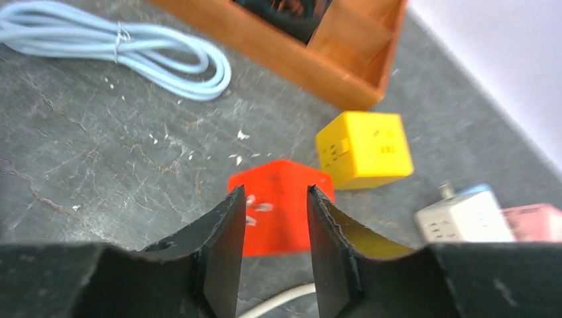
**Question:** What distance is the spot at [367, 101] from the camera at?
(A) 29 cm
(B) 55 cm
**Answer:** (A)

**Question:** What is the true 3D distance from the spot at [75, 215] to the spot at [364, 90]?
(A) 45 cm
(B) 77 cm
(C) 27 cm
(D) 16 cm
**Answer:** (C)

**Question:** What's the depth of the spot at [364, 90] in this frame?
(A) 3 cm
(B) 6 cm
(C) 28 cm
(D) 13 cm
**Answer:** (C)

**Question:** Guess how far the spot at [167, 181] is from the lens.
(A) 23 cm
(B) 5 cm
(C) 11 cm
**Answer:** (A)

